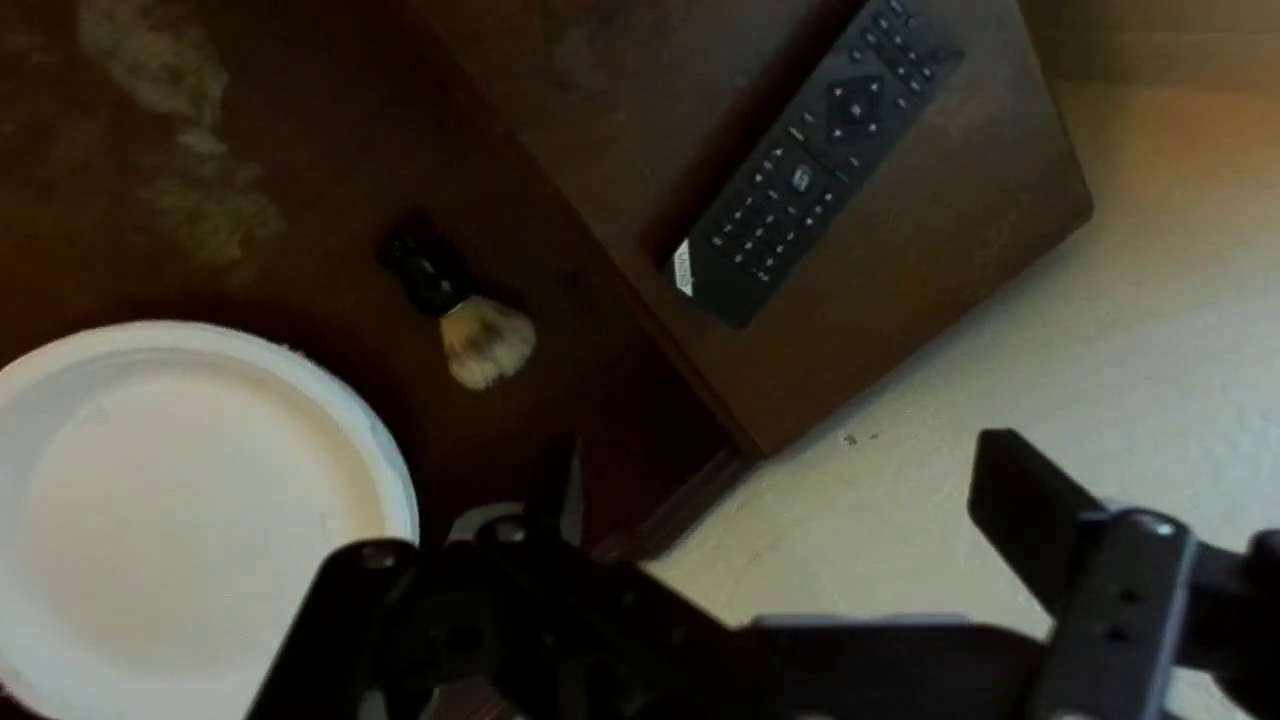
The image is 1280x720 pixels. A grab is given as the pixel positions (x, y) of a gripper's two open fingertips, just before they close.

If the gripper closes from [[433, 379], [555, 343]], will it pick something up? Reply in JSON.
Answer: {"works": true}

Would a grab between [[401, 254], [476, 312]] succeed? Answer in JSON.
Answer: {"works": false, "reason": "too_narrow"}

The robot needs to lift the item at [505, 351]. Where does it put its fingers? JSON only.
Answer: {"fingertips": [[412, 320], [496, 272]]}

